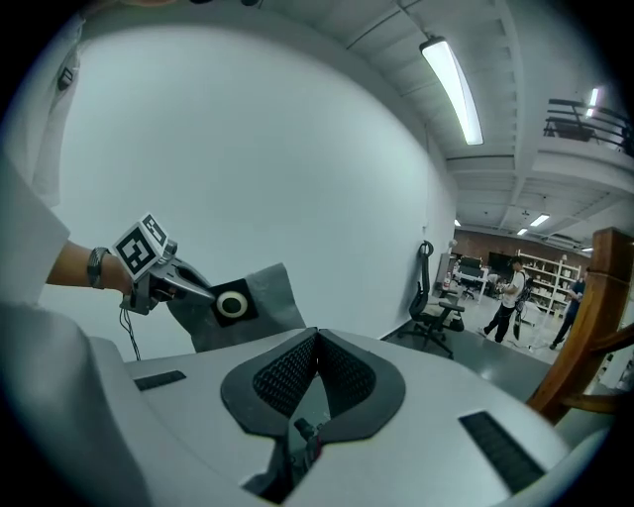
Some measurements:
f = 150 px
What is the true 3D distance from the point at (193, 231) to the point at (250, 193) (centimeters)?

26

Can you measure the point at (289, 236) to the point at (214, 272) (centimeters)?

35

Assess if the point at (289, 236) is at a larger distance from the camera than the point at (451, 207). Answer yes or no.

no

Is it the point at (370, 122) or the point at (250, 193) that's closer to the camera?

point at (250, 193)

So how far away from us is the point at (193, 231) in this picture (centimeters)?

45

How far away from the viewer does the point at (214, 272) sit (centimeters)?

52

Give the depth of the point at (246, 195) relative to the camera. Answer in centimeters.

53

